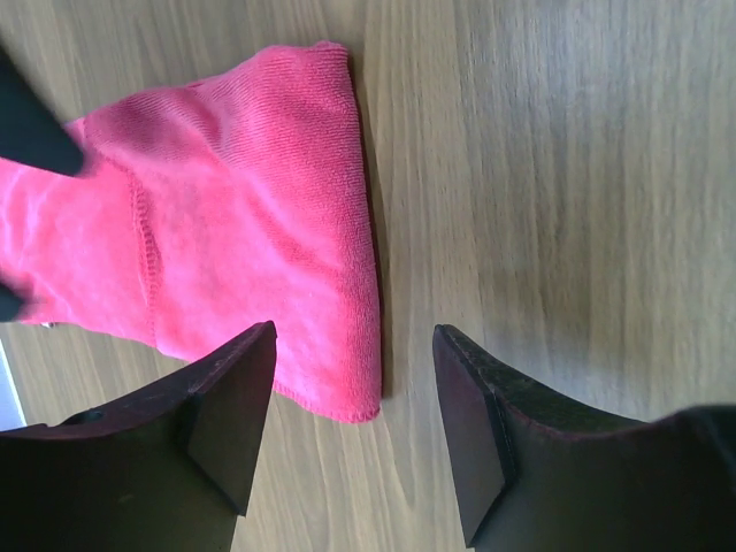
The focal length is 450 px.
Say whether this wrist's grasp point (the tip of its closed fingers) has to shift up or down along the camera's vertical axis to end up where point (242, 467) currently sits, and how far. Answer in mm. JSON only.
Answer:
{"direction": "down", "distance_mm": 29}

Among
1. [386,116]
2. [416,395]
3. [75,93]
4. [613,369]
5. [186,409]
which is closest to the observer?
[186,409]

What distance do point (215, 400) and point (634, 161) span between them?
0.13 metres

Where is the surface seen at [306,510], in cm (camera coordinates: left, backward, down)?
(3.7, -25.7, 13.1)

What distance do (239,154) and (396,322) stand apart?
10.0 cm

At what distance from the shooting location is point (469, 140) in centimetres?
15.6

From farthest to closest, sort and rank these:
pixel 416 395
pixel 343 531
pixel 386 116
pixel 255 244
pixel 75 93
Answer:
pixel 75 93
pixel 343 531
pixel 255 244
pixel 416 395
pixel 386 116

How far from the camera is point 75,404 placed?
0.42m

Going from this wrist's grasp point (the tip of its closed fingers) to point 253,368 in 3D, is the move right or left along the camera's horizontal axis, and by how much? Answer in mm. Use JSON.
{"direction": "left", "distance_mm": 26}

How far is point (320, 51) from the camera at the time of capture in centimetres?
16.5

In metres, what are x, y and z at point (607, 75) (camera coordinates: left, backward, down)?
(-0.069, -0.129, -0.060)

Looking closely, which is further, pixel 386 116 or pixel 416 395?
pixel 416 395

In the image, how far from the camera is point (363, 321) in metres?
0.19

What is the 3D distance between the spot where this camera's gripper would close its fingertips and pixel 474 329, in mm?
51

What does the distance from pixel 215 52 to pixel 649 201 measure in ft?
0.64

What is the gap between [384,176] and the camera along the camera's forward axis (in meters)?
0.18

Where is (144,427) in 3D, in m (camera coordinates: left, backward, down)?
(0.034, -0.066, 0.022)

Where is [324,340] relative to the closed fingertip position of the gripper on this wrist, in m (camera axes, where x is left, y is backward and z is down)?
(0.014, -0.047, 0.009)

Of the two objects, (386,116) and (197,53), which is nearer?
(386,116)

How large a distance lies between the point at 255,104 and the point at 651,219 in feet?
0.48

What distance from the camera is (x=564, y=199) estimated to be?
0.471ft

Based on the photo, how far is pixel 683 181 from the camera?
12.5 centimetres

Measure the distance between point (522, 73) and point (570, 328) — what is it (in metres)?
0.09

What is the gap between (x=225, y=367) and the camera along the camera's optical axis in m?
0.10

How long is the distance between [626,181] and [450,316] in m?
0.08

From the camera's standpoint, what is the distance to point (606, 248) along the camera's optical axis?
0.14m

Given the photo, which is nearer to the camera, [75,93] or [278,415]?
[278,415]
